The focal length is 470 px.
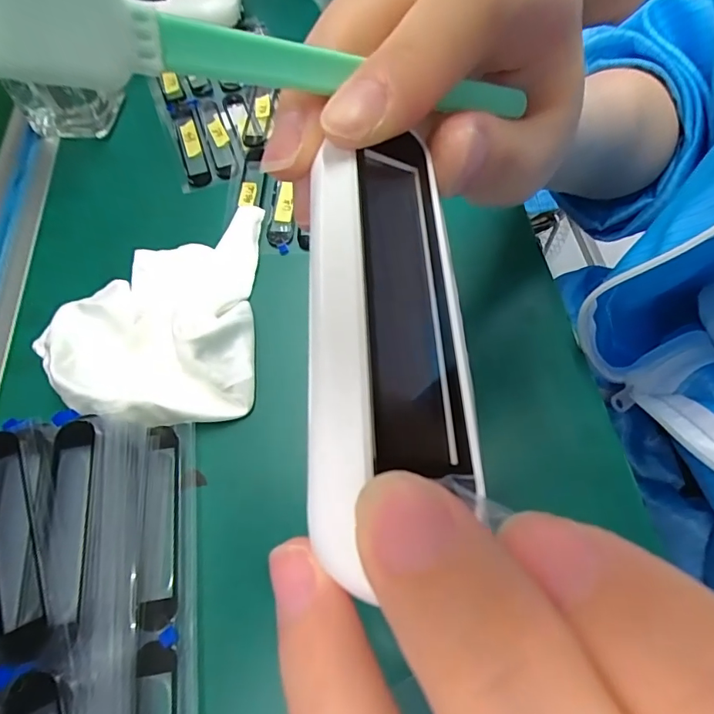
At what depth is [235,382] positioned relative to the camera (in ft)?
0.744

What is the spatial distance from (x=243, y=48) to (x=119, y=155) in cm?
29.1

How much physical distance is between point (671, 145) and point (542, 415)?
0.561 feet

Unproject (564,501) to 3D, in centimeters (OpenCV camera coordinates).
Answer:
(10.6, 7.4, 23.9)

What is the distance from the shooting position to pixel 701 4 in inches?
9.63

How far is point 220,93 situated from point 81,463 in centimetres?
27.9

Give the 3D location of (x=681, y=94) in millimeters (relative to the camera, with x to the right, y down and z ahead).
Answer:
(174, -141, 251)

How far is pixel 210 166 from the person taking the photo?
0.308 m

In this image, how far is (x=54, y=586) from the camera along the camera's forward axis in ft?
0.516

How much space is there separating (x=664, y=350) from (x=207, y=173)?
0.294 meters

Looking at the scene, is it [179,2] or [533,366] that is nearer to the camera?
[533,366]

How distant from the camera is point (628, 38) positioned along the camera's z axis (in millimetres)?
253

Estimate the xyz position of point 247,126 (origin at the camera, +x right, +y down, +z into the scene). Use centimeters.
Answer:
(-7.5, -15.7, 32.0)

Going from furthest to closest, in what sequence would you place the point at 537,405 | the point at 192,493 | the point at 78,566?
the point at 537,405 > the point at 192,493 > the point at 78,566

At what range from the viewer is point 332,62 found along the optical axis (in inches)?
3.46

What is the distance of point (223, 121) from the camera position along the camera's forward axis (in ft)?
1.079

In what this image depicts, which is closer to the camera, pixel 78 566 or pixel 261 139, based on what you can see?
pixel 78 566

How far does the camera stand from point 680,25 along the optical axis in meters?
0.255

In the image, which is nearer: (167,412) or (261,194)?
(167,412)

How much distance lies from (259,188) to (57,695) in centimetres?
25.9

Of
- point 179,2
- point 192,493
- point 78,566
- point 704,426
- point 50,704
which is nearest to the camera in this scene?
point 50,704

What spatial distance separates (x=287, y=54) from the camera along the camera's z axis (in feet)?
0.270

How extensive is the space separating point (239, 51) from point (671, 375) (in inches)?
9.85
